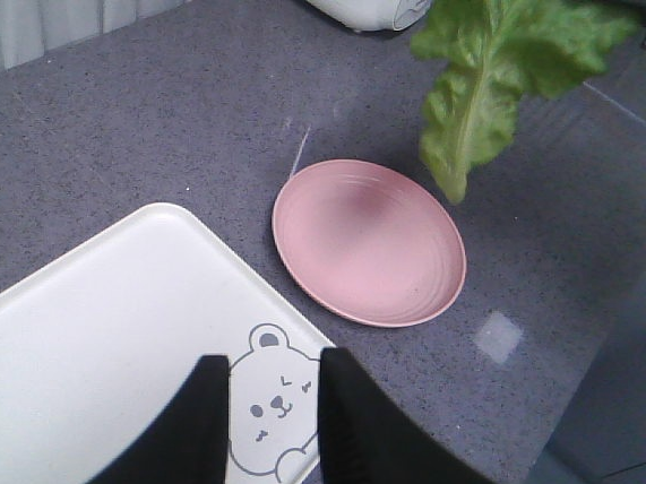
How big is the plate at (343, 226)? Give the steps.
Actual span ≈ 19.5 cm
Opposite edges: (283, 187), (453, 300)
Span in the image = √((453 - 283)² + (300 - 187)²) = 204 px
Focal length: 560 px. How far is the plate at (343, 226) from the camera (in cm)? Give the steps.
Distance from the camera = focal length × actual span / span in the image = 560 × 19.5 / 204 = 53.5 cm
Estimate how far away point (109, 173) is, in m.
0.542
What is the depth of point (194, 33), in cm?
69.4
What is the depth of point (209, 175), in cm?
57.0
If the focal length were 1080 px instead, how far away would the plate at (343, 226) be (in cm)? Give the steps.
Distance from the camera = focal length × actual span / span in the image = 1080 × 19.5 / 204 = 103.2 cm
